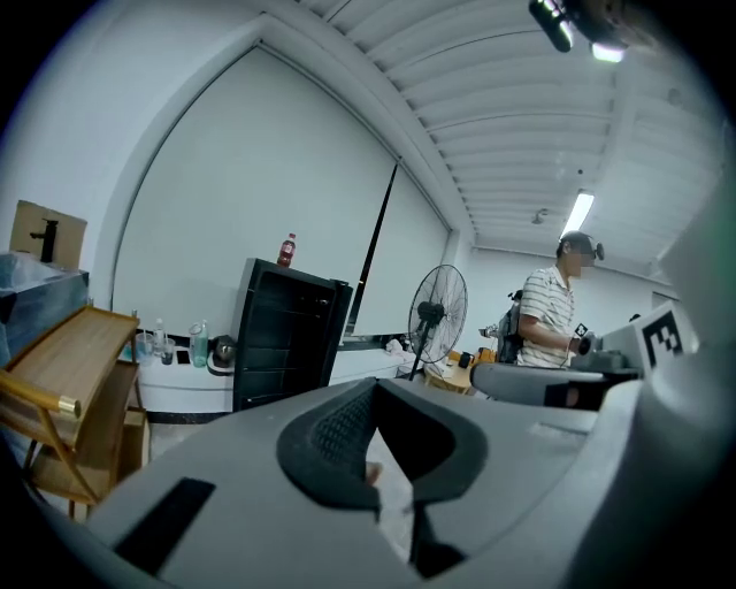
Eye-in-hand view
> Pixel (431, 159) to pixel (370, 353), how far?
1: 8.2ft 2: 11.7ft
1: 8.2ft
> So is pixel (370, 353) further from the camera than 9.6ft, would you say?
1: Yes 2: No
2: No
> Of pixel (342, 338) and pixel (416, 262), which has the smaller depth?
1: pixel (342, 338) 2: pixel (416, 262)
1: pixel (342, 338)
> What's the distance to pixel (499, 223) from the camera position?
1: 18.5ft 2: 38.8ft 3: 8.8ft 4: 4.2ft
3: 8.8ft
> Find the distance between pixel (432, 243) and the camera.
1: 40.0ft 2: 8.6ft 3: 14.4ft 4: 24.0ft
2: 8.6ft
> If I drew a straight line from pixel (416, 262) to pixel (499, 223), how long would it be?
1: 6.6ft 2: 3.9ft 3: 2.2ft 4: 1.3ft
1: 6.6ft
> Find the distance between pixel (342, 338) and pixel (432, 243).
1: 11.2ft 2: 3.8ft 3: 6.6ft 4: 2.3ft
3: 6.6ft
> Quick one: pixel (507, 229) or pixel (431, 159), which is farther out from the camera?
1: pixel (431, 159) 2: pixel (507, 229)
2: pixel (507, 229)
